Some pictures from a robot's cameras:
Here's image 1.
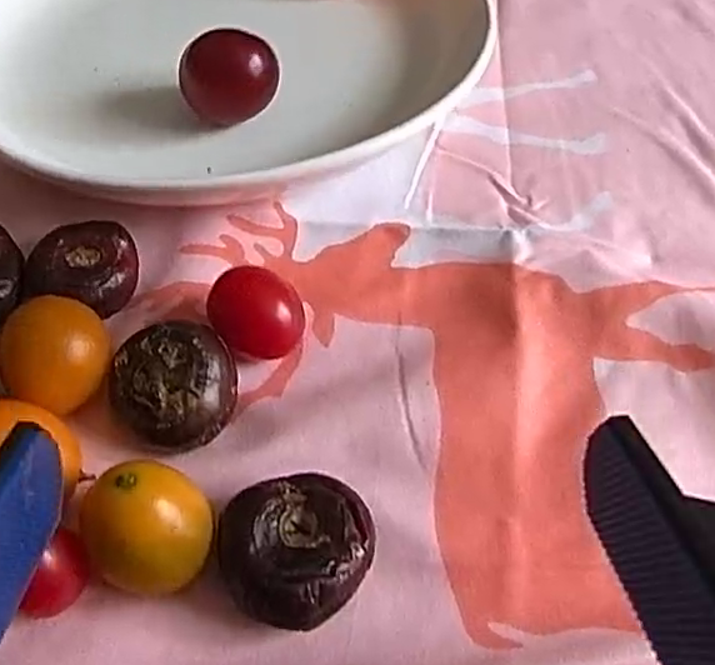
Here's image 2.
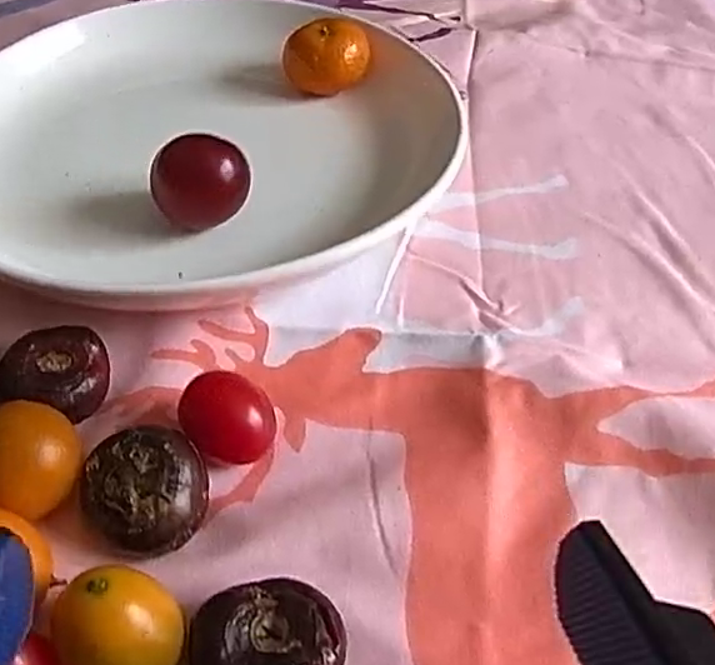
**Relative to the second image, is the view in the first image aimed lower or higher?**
Lower.

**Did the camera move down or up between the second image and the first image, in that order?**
Down.

